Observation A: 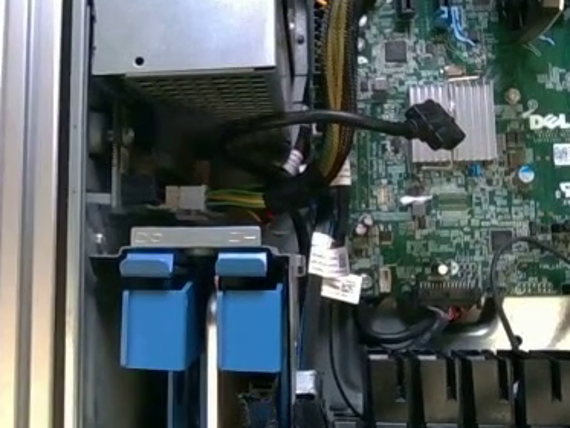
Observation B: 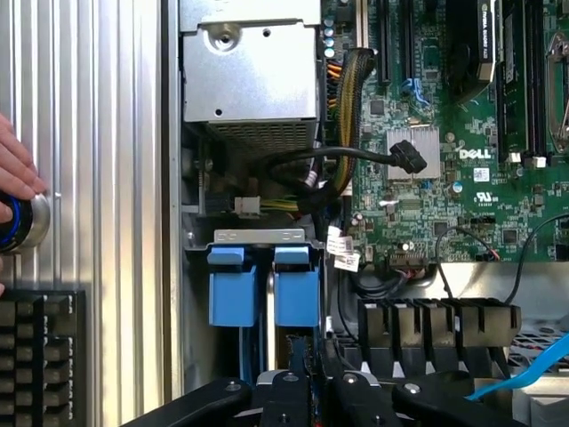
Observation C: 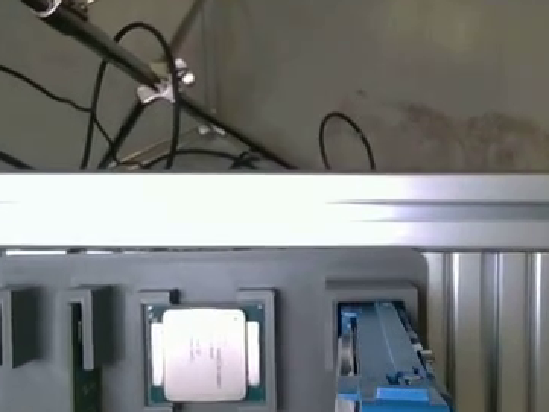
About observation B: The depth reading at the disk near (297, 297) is 17.0 centimetres.
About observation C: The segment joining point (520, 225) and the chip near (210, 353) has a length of 15.7 centimetres.
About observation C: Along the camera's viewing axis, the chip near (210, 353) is 27.0 centimetres out.
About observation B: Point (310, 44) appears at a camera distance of 16.2 centimetres.
